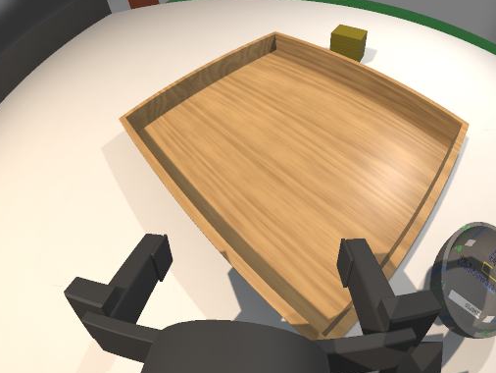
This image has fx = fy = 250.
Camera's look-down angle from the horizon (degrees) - 56°
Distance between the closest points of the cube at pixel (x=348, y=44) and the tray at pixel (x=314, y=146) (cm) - 2.8 centimetres
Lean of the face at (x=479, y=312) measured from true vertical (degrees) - 90°
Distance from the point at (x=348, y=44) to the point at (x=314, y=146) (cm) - 18.8 centimetres
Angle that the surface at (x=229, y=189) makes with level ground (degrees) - 0°
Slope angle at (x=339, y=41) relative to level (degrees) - 90°
